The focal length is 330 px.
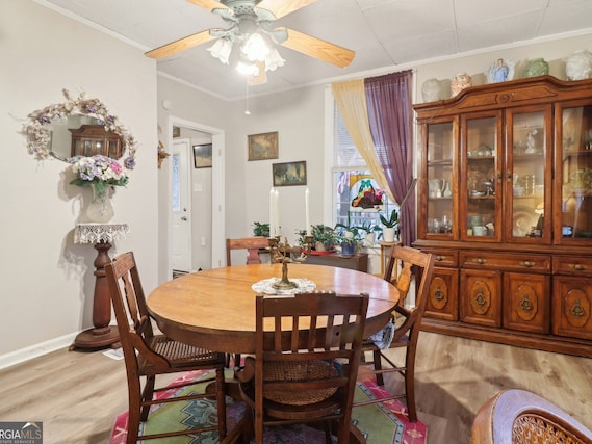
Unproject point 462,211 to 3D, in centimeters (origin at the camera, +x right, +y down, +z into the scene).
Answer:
(155, -10, 306)

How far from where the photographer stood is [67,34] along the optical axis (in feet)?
9.16

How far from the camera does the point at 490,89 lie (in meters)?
2.89

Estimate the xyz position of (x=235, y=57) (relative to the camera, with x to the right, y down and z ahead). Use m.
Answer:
(-0.62, -1.70, 3.49)

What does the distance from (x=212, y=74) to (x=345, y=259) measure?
2673 mm

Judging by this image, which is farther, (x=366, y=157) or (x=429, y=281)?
(x=366, y=157)

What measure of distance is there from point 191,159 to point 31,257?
308 cm

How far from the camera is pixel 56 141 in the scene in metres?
2.73

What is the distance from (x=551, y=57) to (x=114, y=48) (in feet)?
13.2

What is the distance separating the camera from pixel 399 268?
3.74 metres

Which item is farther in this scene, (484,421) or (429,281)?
(429,281)

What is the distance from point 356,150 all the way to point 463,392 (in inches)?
110

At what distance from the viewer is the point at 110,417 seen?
6.29 ft

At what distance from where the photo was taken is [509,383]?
2.21 meters

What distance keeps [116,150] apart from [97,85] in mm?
562

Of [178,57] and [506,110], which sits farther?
[178,57]

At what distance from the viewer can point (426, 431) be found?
1.75 metres

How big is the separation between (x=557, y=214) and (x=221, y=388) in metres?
2.89

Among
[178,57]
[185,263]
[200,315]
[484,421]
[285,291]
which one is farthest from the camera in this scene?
[185,263]

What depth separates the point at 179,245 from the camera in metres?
5.59

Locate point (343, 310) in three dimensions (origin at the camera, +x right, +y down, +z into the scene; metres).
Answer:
(0.17, 0.31, 1.16)

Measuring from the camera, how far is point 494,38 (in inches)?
119

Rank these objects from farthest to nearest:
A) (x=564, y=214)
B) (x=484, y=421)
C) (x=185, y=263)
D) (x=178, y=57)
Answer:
1. (x=185, y=263)
2. (x=178, y=57)
3. (x=564, y=214)
4. (x=484, y=421)
